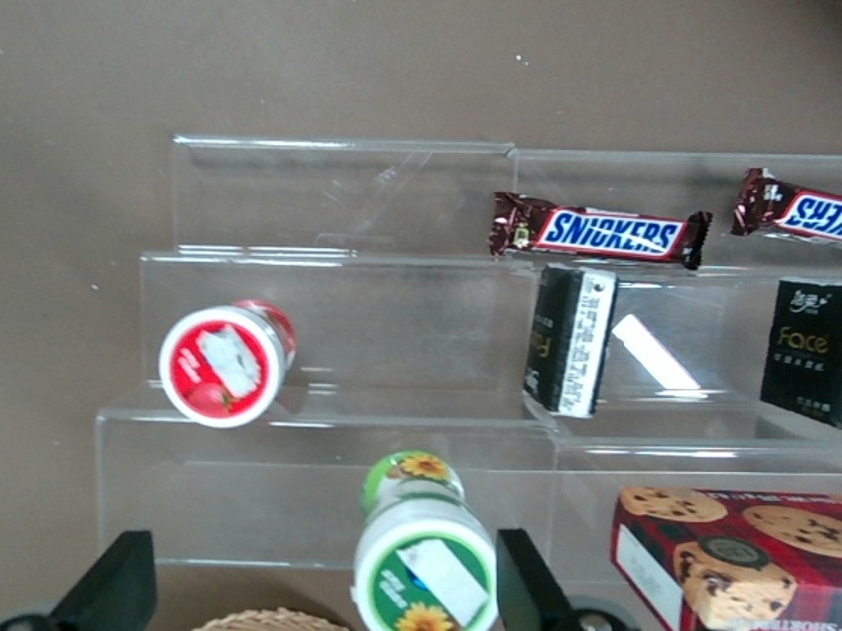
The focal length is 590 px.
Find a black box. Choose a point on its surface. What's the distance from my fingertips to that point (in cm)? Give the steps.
Where the fingertips would meet: at (327, 535), depth ≈ 15.5 cm
Black box: at (806, 347), depth ≈ 31.3 cm
Forward = object depth − fingertip depth = 31.3 − 15.5 = 15.8 cm
Right of the fingertips ≈ 24.9 cm
Down from the fingertips ≈ -4.7 cm
Straight-line distance = √(forward² + right² + down²) = √(15.8² + 24.9² + (-4.7)²) = 29.9 cm
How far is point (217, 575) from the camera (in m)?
0.456
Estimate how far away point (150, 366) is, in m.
0.435
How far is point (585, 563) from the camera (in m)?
0.298
